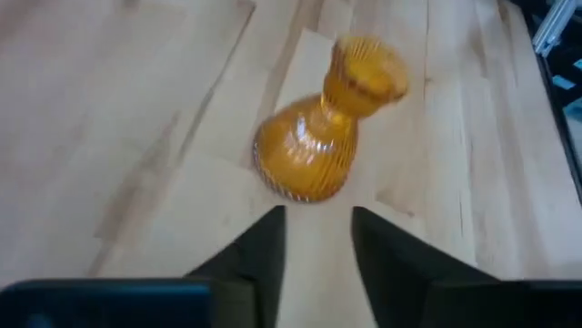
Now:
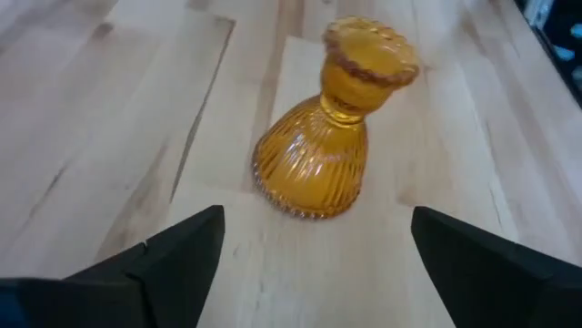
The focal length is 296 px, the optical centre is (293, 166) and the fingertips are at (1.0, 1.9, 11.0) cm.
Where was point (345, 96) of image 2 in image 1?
[341, 100]
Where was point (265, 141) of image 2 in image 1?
[268, 125]
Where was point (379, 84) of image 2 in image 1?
[371, 97]
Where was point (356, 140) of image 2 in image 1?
[346, 139]
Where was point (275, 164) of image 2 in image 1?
[274, 147]
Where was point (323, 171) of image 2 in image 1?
[314, 161]
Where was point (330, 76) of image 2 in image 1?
[331, 81]
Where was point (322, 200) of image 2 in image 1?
[309, 186]
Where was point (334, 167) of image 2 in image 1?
[324, 159]
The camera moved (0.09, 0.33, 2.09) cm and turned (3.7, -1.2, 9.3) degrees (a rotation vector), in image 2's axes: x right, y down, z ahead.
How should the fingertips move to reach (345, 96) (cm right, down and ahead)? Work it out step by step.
Match in image 1: (341, 100)
Lens distortion: small
Corrected for the turn = (341, 100) rotated by (-3.7, 1.2, -9.3) degrees = (337, 112)
Shift in y = 112 - 96 = 16 px
Pixels from centre = 112 - 166 = -54 px
Depth = (focal length * move down - pixels from centre * move ahead) / shift = (296 * 0.33 - (-54) * 2.09) / 16 = (97.68 - (-112.86)) / 16 = 210.54 / 16 = 13.2 cm
Right of the camera = (x - centre x) * depth / focal length = (345 - 293) * 13.2 / 296 = 2.3 cm
Down from the camera = (y - centre y) * depth / focal length = (96 - 166) * 13.2 / 296 = -3.1 cm
Offset = (right, down, depth) - fingertips = (2.3, -3.1, 13.2) - (1.0, 1.9, 11.0) = (1.3, -5.0, 2.2) cm
Is that point where the fingertips would close? no
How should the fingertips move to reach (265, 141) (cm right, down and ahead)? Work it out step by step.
Match in image 1: (268, 125)
Lens distortion: small
Corrected for the turn = (268, 125) rotated by (-3.7, 1.2, -9.3) degrees = (270, 148)
Shift in y = 148 - 141 = 7 px, too small to triangulate
Depth ~ 17.1 cm
Right of the camera = (x - centre x) * depth / focal length = (265 - 293) * 17.1 / 296 = -1.6 cm
Down from the camera = (y - centre y) * depth / focal length = (141 - 166) * 17.1 / 296 = -1.4 cm
Offset = (right, down, depth) - fingertips = (-1.6, -1.4, 17.1) - (1.0, 1.9, 11.0) = (-2.6, -3.3, 6.1) cm
Is that point where the fingertips would close? no
